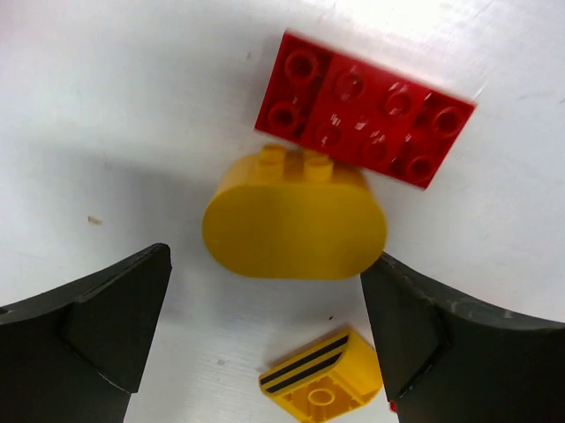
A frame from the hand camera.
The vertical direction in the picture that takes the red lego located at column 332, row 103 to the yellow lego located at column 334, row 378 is down.
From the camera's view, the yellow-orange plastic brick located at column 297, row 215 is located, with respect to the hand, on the right.
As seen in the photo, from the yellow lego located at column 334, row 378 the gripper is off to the left.
